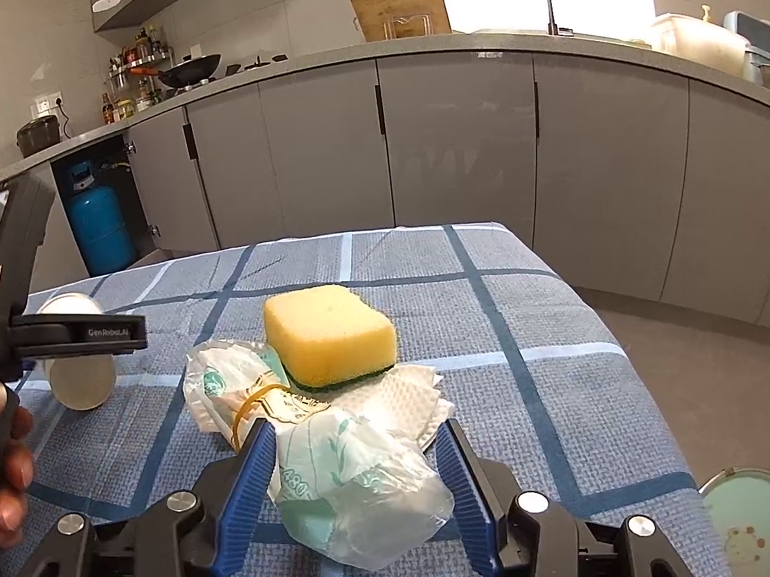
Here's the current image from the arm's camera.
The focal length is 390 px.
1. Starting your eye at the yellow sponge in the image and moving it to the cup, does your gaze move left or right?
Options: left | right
left
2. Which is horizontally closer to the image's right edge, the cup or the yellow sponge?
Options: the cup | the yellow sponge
the yellow sponge
